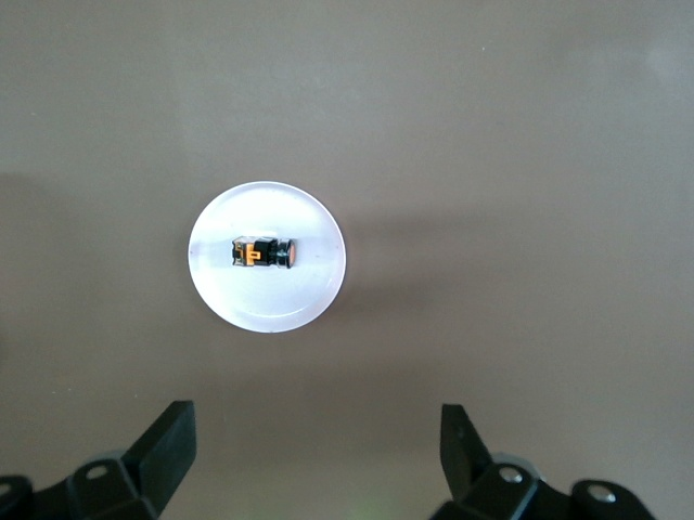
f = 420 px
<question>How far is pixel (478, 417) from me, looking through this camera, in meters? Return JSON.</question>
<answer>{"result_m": 0.59}</answer>
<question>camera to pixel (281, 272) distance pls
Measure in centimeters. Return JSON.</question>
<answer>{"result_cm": 52}</answer>
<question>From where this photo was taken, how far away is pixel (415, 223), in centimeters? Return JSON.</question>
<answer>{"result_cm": 52}</answer>
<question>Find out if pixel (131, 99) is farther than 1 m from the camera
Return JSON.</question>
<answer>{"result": false}</answer>
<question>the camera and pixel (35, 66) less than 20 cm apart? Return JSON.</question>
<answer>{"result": false}</answer>
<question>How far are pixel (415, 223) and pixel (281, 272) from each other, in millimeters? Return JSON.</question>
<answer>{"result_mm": 176}</answer>
